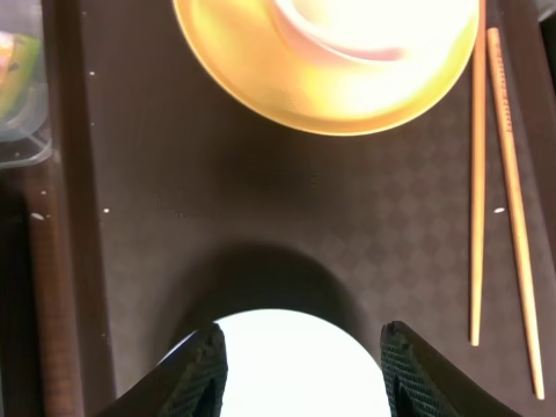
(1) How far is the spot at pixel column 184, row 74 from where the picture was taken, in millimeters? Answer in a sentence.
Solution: Seen from the camera, the spot at pixel column 184, row 74 lies at a depth of 225 mm.
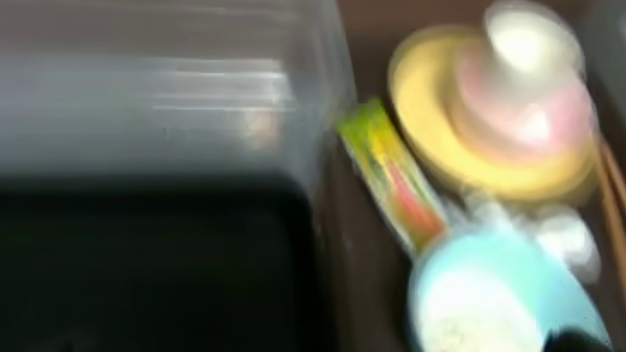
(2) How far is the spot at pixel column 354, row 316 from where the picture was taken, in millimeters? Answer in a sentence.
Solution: Seen from the camera, the spot at pixel column 354, row 316 lies at a depth of 319 mm.
